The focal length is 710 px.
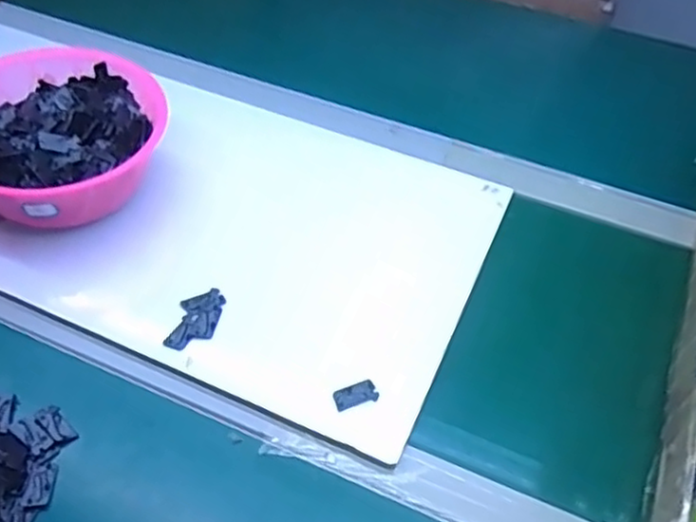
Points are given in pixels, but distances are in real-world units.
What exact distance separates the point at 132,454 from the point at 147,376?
0.06 metres

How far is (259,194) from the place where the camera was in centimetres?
60.3

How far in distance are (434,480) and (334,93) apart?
71.7 centimetres

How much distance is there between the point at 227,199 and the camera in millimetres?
600

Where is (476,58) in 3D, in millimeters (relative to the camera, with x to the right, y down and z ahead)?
(172, -280, 1074)

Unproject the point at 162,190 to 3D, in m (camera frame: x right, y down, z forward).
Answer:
(-0.161, -0.060, 0.603)

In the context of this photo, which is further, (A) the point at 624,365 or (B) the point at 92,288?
(A) the point at 624,365

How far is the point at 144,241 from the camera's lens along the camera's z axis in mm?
604

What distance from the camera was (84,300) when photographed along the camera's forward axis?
620mm

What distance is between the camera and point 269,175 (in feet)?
2.00

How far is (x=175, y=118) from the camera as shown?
59.8 centimetres

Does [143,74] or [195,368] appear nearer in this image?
[195,368]

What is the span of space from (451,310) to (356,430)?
5.31 inches

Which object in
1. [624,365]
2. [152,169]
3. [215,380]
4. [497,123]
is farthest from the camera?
[497,123]

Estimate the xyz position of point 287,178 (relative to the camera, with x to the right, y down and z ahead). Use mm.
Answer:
(-55, -68, 614)

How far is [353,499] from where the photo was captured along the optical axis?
476 millimetres

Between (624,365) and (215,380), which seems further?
(624,365)

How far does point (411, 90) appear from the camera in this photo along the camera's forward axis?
1.09m

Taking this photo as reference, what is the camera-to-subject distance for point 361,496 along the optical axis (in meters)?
0.48

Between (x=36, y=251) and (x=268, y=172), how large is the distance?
0.717ft

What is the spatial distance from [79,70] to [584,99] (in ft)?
2.31

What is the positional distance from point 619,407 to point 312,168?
366mm

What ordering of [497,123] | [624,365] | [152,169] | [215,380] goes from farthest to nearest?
1. [497,123]
2. [624,365]
3. [152,169]
4. [215,380]
